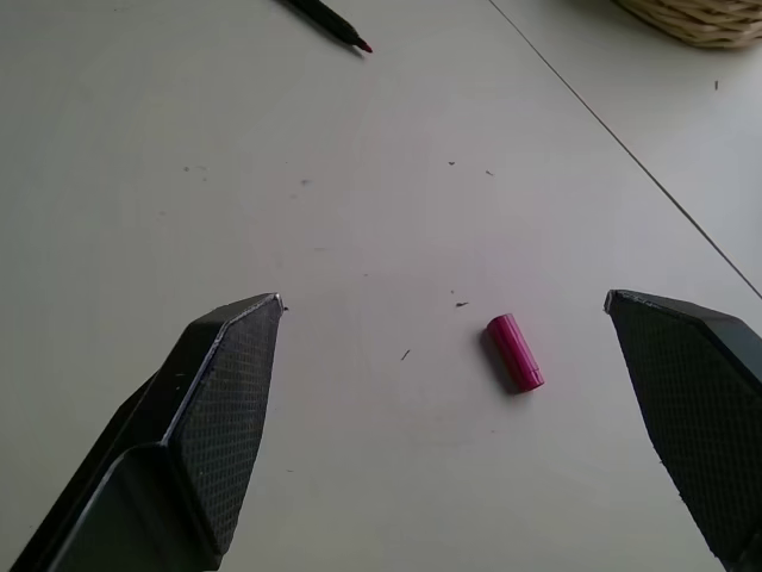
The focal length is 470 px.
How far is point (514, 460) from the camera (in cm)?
18.5
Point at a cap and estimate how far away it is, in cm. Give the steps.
Position in the image: (514, 350)
Edge pixels: (496, 317), (533, 389)
Size in the image = √((533 − 496)² + (389 − 317)²) = 81 px
Actual size ≈ 3.4 cm
Depth = focal length × actual size ÷ size in the image = 470 × 3.4 ÷ 81 = 19.7 cm
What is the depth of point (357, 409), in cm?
18.5
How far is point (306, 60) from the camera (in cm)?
28.4
